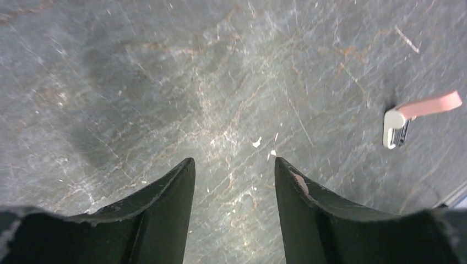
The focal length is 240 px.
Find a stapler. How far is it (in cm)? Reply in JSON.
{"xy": [435, 104], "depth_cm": 25.5}
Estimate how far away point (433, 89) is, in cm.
35.3
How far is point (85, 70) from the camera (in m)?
0.147
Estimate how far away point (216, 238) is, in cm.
24.6
